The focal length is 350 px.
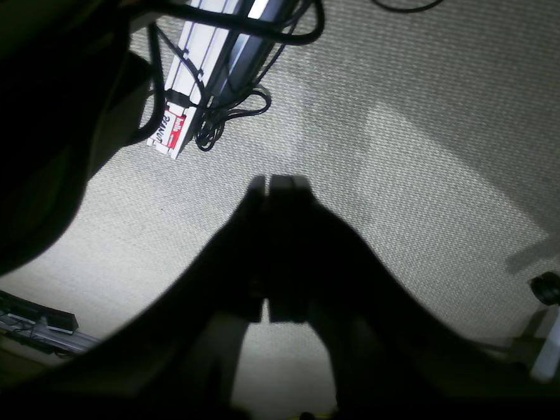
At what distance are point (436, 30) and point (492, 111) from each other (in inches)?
6.25

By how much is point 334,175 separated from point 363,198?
0.259 feet

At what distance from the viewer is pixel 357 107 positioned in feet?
1.831

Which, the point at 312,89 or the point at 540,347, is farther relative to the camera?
the point at 540,347

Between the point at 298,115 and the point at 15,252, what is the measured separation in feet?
1.679

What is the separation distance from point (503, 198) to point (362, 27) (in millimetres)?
402

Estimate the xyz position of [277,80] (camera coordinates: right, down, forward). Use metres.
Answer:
(-0.004, -0.206, 0.551)

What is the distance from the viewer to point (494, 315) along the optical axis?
33.75 inches

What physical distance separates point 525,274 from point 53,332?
153.9 centimetres

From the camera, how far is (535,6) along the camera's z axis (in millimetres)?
428

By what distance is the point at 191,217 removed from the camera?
80.5 centimetres

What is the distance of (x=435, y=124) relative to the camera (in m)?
0.555

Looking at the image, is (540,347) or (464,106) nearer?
(464,106)

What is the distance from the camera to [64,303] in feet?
4.016

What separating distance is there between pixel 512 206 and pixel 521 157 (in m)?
0.111

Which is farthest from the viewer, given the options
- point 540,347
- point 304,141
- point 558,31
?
point 540,347

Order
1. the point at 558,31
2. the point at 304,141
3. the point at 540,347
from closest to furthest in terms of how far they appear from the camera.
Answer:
1. the point at 558,31
2. the point at 304,141
3. the point at 540,347

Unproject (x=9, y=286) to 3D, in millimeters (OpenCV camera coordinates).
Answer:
(-944, 265, 1207)

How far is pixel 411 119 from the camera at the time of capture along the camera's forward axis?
1.822ft

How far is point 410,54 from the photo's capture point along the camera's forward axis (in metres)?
0.491

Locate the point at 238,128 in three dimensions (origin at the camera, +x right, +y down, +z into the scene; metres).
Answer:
(-0.075, -0.147, 0.622)

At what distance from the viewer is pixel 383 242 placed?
754mm
